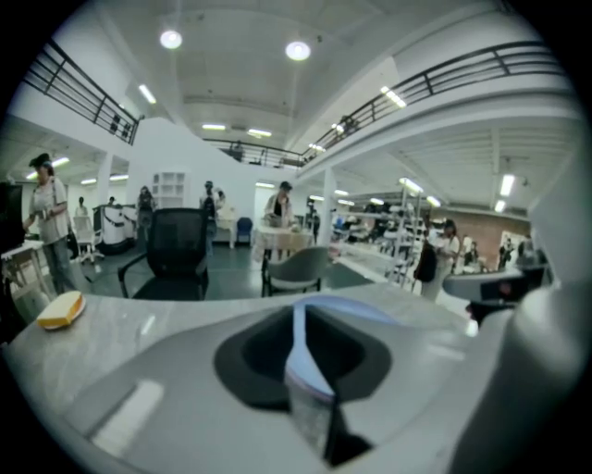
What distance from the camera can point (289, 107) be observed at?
15.658 ft

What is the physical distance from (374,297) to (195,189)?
4123 millimetres

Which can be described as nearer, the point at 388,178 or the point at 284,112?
the point at 388,178

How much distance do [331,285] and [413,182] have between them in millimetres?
3721

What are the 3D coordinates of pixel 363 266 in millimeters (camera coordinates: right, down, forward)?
(1608, 694, 3124)

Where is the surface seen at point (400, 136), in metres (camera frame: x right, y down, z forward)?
(1.551, -1.521, 1.537)

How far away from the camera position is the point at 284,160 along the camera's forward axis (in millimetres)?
5285

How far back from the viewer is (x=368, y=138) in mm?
2102

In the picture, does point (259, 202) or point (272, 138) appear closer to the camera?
point (259, 202)

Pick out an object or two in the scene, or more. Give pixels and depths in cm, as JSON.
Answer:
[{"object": "blue plate", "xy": [344, 305], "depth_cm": 31.8}]

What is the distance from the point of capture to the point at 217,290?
5.392ft

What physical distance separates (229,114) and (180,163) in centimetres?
462.9

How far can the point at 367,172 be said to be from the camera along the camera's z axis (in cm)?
375.8

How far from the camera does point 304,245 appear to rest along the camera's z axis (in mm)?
1786

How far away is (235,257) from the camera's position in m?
2.83

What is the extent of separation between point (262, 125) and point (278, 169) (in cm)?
356.5

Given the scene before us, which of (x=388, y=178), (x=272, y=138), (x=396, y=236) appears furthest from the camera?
(x=272, y=138)

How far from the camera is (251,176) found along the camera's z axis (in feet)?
11.93
